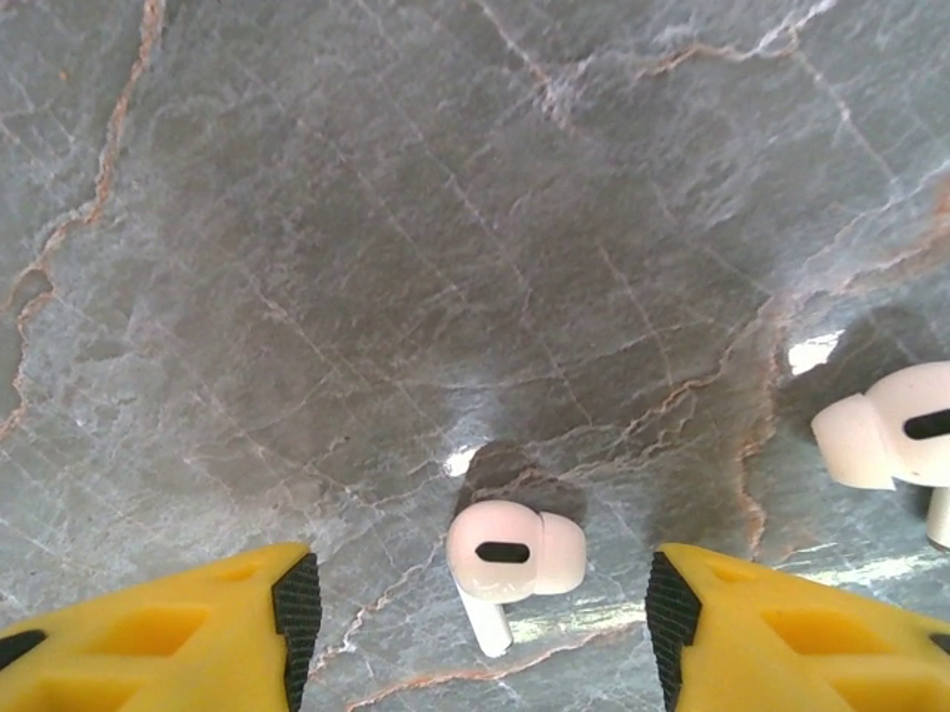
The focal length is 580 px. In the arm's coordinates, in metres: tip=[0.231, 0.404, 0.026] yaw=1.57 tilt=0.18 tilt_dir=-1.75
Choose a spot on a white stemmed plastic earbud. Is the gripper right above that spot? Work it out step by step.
White stemmed plastic earbud: pixel (511, 556)
Where the gripper would land: (483, 569)
Error right in the picture ≈ 0.005 m
Error up in the picture ≈ 0.007 m
Picture right, in the arm's axes = (cos(yaw), sin(yaw)) = (cos(1.57), sin(1.57)) = (0.001, 1.000)
Picture up, in the arm's axes = (-sin(yaw), cos(yaw)) = (-1.000, 0.001)
Move = error right · picture right + error up · picture up = 0.005 · (0.001, 1.000) + 0.007 · (-1.000, 0.001) = (-0.007, 0.005) m
Target = tip + move = (0.231, 0.404) + (-0.007, 0.005) = (0.224, 0.409) m
Length of the move = √((-0.007)² + 0.005²) = 0.009 m
Lined up (within 0.02 m)? 0.009 < 0.02, so yes
